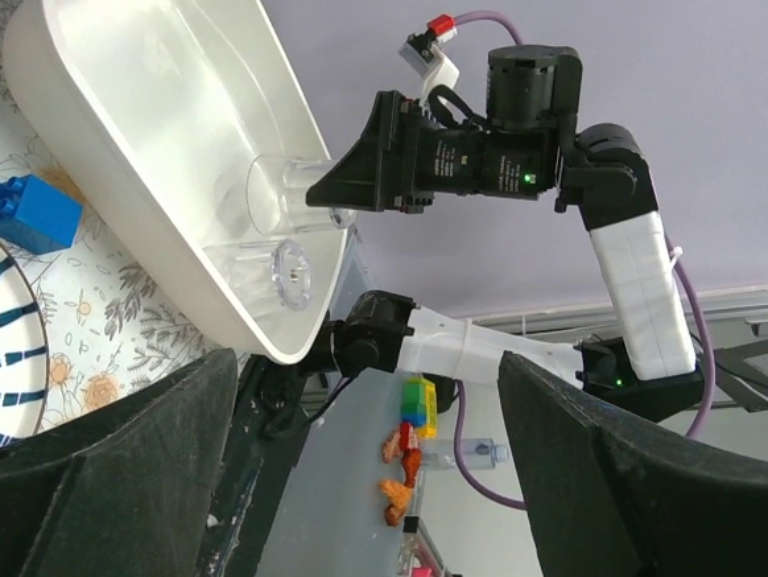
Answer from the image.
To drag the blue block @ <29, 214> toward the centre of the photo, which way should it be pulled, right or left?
right
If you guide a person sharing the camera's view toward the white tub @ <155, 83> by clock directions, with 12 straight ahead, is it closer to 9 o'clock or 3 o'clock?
9 o'clock
